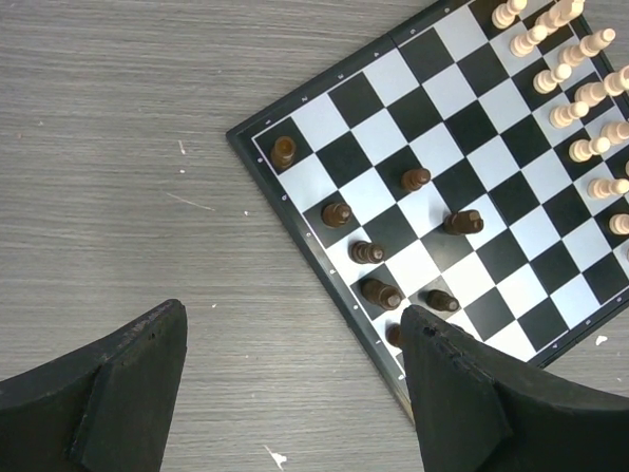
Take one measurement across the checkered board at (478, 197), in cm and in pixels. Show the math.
Actual span ≈ 27.7 cm
Endpoints: (380, 38), (571, 346)
Span in pixels = √((571 − 380)² + (346 − 38)²) = 362 px
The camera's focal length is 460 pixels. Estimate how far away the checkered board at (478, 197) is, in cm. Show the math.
Depth = focal length × actual span / span in pixels = 460 × 27.7 / 362 = 35.2 cm
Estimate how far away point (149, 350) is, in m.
0.111
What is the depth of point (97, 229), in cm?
33.0
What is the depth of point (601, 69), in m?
0.351
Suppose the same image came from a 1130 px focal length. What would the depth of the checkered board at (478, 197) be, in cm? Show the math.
Depth = focal length × actual span / span in pixels = 1130 × 27.7 / 362 = 86.5 cm
